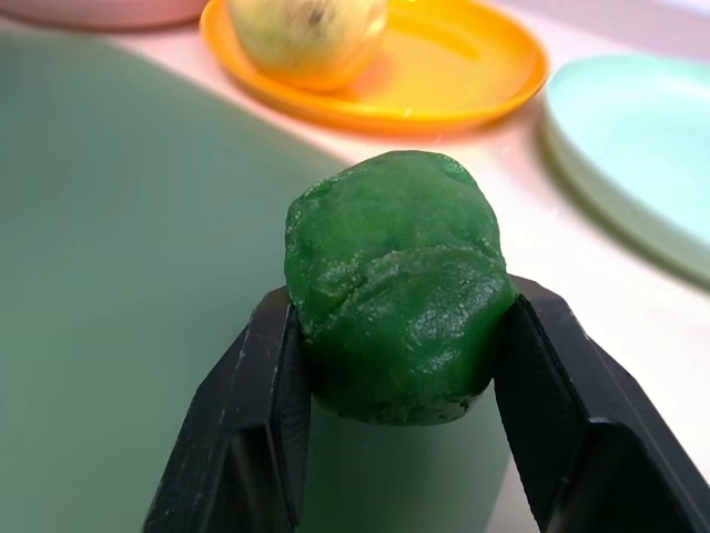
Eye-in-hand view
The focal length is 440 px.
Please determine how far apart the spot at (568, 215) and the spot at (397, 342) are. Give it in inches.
6 in
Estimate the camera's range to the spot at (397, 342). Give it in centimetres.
7 cm
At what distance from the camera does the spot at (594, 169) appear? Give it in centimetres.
18 cm
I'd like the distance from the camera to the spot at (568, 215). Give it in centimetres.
20 cm
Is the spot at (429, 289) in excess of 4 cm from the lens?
yep
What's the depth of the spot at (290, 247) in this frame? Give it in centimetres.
9 cm
